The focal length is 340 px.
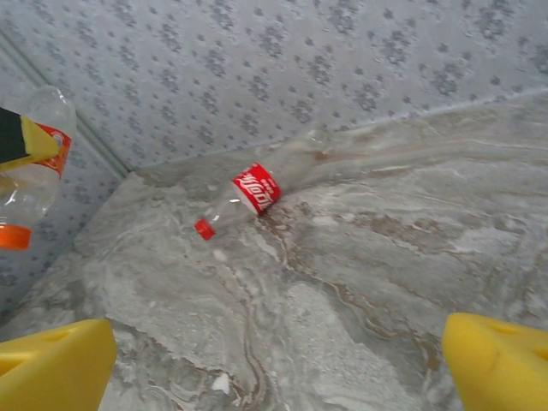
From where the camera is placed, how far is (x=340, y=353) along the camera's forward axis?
30.2 centimetres

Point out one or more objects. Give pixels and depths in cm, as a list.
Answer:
- red-labelled bottle (257, 188): 46.1 cm

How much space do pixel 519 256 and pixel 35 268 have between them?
848 millimetres

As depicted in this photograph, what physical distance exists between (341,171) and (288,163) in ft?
0.310

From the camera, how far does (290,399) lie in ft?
0.961

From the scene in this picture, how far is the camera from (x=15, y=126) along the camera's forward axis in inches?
10.56

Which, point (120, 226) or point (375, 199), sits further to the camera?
point (120, 226)

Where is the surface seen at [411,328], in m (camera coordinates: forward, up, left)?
(0.291, -0.107, -0.119)

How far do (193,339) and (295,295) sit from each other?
0.434ft

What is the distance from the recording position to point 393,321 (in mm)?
302

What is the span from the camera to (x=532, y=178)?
0.342 m

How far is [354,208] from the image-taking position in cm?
42.3

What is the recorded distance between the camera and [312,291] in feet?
1.188

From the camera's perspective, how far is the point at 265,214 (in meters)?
0.492

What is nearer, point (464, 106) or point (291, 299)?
point (291, 299)

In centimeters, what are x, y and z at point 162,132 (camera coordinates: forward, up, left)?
(75.4, 16.6, 25.5)

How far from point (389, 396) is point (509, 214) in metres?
0.210

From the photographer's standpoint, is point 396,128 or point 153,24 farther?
point 153,24
